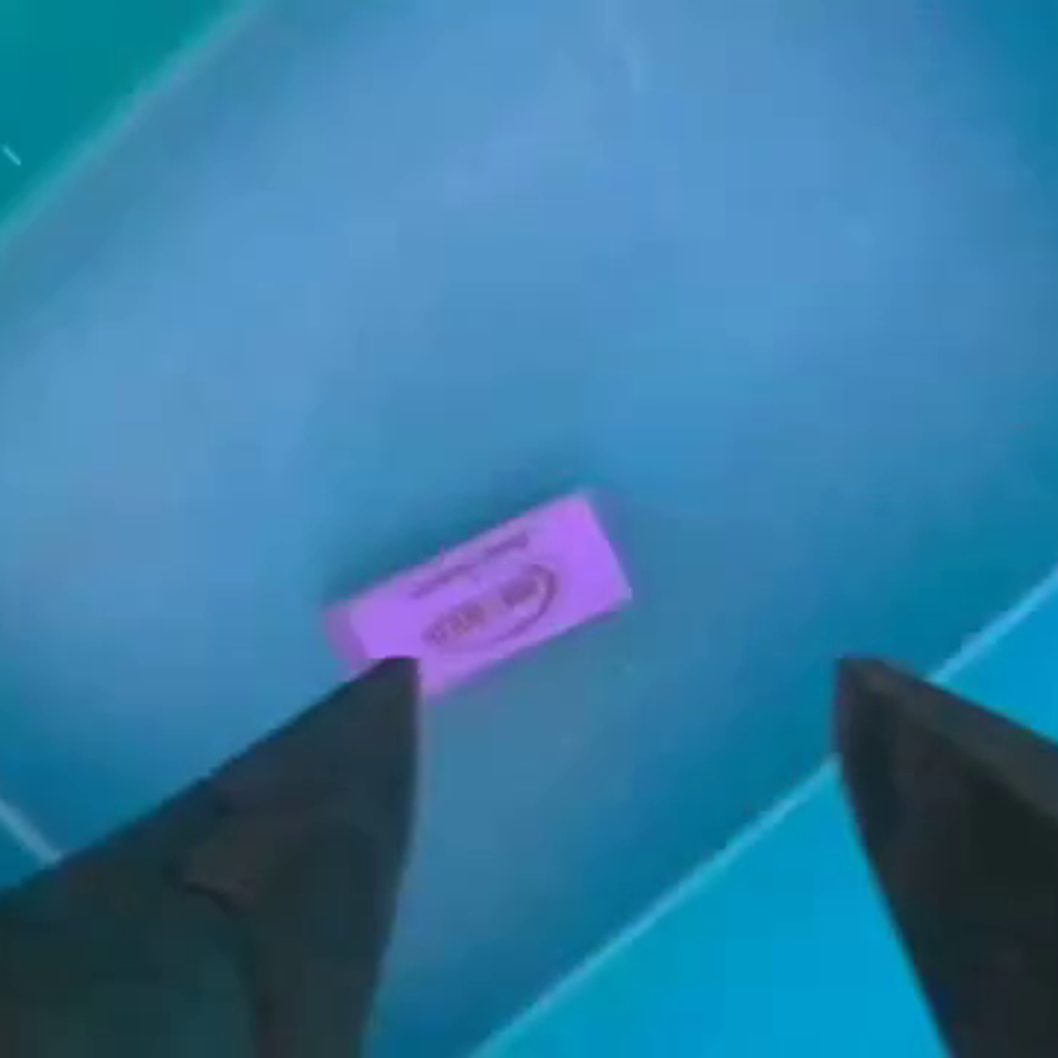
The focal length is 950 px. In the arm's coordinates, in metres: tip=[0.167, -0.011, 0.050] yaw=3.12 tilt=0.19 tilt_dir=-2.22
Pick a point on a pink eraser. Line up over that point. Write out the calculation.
Pink eraser: pixel (462, 612)
Spot straight below the gripper: (571, 593)
Offset right in the picture ≈ -0.018 m
Offset up in the picture ≈ -0.003 m
Picture right, in the arm's axes = (cos(yaw), sin(yaw)) = (cos(3.12), sin(3.12)) = (-1.000, 0.022)
Picture up, in the arm's axes = (-sin(yaw), cos(yaw)) = (-0.022, -1.000)
Move = offset right × picture right + offset up × picture up = -0.018 × (-1.000, 0.022) + (-0.003) × (-0.022, -1.000) = (0.018, 0.003) m
New position = tip + move = (0.167, -0.011) + (0.018, 0.003) = (0.185, -0.008) m
Length of the move = √(0.018² + 0.003²) = 0.018 m
Lined up already (within 0.02 m)? 0.018 < 0.02, so yes
